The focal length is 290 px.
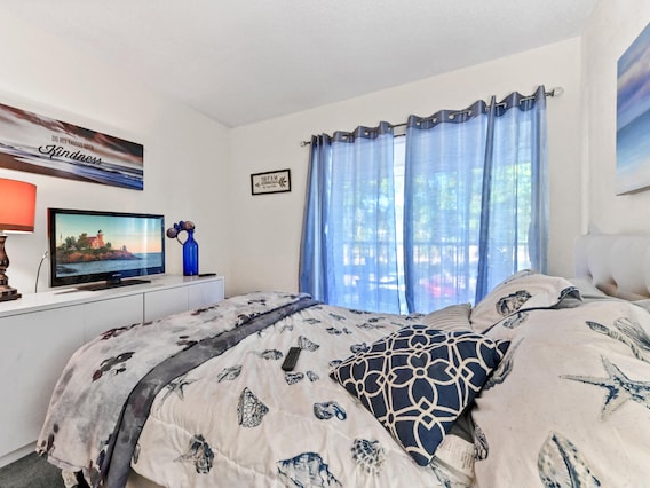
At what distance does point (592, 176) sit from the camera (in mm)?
1900

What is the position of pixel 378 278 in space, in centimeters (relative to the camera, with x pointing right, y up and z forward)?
(47, -32, 266)

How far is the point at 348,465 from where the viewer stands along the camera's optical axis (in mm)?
686

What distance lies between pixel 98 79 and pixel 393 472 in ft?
9.88

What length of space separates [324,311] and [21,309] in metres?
1.57

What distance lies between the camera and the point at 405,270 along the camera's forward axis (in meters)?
2.51

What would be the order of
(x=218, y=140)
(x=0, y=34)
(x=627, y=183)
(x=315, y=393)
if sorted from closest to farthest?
(x=315, y=393), (x=627, y=183), (x=0, y=34), (x=218, y=140)

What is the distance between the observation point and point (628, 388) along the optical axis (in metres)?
0.55

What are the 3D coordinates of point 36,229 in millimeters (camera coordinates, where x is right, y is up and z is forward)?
(-1920, 95, 1815)

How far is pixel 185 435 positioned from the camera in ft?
2.70

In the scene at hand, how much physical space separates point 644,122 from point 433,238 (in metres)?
1.37

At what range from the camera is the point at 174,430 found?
838 millimetres

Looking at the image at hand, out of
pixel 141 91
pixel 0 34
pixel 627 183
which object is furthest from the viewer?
pixel 141 91

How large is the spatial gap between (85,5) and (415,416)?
2.61m

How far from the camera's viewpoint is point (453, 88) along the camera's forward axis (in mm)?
2416

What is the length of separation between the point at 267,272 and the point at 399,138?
1957 millimetres

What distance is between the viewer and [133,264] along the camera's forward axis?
224 cm

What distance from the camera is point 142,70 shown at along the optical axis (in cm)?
227

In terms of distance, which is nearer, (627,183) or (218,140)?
(627,183)

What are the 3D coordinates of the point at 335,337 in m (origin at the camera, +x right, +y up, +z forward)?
(0.05, -0.46, 1.42)

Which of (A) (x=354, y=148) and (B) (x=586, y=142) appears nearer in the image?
(B) (x=586, y=142)

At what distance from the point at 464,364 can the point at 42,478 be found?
1877mm

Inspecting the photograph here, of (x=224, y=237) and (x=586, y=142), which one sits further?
(x=224, y=237)
